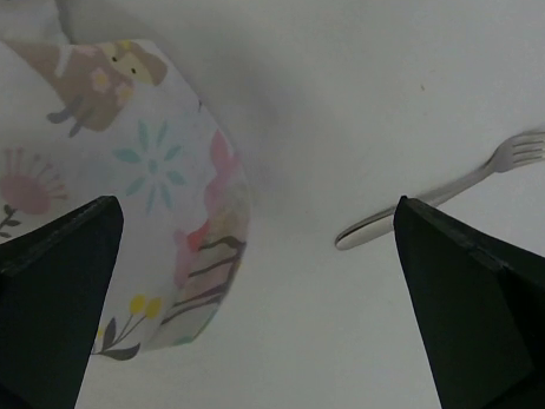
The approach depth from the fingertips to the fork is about 5.4 inches.
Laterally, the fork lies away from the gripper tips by 7.8 inches right.
